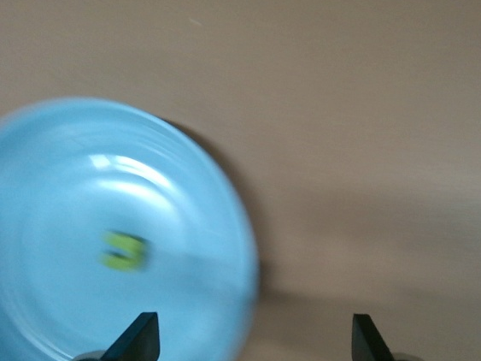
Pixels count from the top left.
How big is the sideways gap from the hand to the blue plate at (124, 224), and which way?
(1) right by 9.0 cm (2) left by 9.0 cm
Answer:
(2)
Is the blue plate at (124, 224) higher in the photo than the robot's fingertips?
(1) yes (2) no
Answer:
(1)
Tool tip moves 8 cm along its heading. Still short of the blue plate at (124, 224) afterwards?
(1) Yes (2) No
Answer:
(2)
